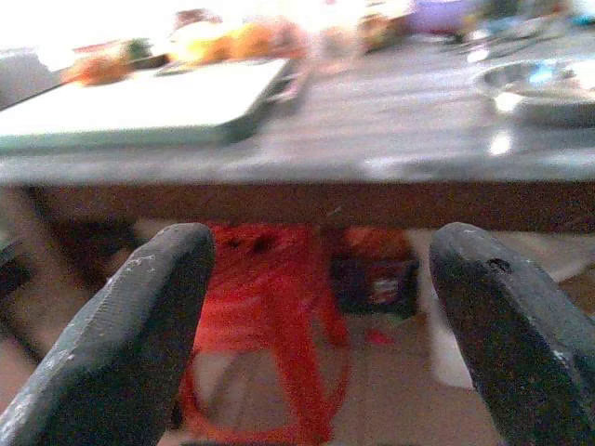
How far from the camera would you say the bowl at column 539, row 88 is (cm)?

40.0 cm

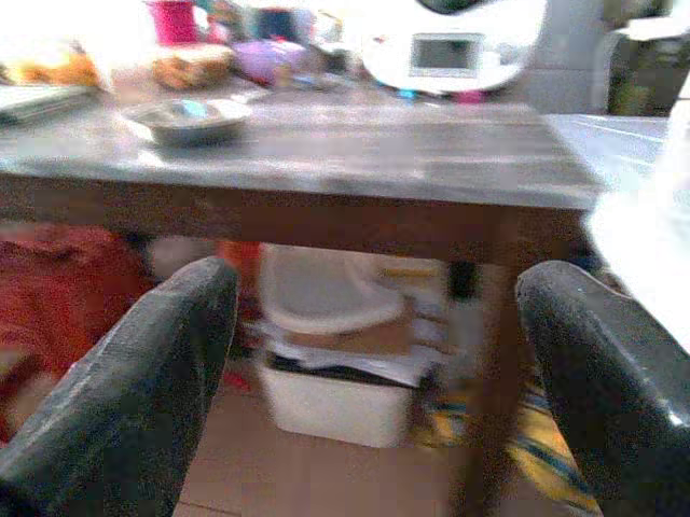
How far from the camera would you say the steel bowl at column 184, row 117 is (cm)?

53.2 cm

